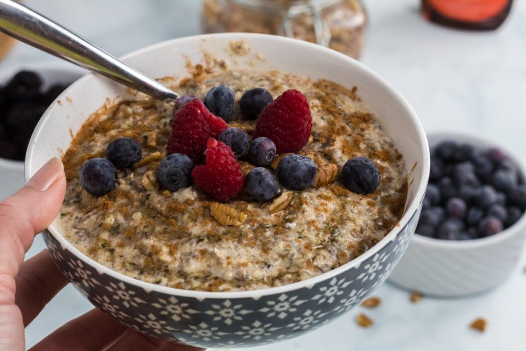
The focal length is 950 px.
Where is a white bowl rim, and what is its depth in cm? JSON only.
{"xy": [277, 288], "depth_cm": 31.1}
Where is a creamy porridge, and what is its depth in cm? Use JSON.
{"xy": [250, 225], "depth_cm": 33.6}
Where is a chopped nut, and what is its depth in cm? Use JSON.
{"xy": [226, 215], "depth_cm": 33.5}
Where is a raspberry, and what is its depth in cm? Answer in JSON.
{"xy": [285, 122], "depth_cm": 35.0}
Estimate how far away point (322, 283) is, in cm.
31.5
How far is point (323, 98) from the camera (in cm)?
39.1
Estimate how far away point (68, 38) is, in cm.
37.1
